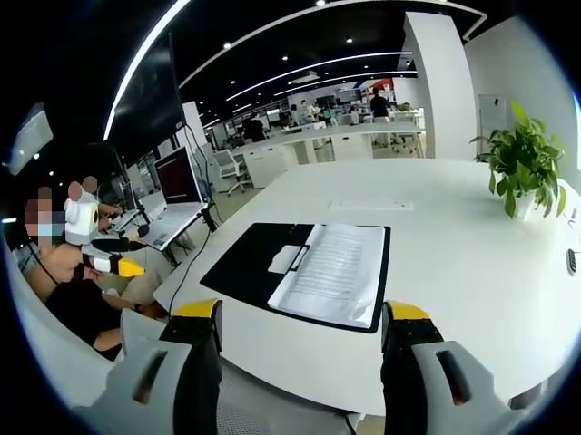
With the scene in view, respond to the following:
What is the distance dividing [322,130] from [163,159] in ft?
10.074

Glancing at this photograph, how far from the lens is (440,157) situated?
2.086 metres

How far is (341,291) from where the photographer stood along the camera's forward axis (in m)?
0.360

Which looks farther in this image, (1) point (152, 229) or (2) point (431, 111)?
(2) point (431, 111)

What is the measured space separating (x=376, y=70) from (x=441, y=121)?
446.4cm

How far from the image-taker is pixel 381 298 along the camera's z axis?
1.072ft

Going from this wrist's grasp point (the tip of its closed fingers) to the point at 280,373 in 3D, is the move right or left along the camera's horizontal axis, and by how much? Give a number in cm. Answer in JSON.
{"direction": "left", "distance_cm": 3.3}

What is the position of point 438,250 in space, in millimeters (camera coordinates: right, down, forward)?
(341, 70, 374)

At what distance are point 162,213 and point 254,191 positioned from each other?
2.509 meters

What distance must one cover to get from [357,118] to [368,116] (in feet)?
1.714

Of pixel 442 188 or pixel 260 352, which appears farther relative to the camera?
pixel 442 188

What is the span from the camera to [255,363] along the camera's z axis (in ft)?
0.886

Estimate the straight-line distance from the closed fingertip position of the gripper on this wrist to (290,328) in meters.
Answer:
0.247

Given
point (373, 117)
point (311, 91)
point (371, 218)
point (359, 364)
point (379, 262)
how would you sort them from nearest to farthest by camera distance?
point (359, 364), point (379, 262), point (371, 218), point (373, 117), point (311, 91)

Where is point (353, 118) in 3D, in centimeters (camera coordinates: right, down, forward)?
(125.1, -235.4, 376.2)

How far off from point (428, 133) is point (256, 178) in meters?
2.907

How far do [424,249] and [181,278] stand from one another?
0.729m

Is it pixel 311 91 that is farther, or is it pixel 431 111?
pixel 311 91

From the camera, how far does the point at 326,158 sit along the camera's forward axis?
415.2 cm

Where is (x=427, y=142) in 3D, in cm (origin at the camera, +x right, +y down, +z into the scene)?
(205.1, -126.4, 235.7)

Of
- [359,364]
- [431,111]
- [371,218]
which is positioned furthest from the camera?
[431,111]

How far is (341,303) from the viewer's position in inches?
13.23

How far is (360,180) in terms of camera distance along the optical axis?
2.737 feet

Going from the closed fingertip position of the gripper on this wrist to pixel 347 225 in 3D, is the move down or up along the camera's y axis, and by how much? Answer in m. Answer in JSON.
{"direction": "up", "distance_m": 0.052}

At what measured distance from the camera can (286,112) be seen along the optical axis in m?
5.253

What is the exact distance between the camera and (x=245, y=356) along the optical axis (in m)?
0.285

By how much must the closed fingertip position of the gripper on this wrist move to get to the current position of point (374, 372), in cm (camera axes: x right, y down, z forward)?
(11.4, 17.3, 8.5)
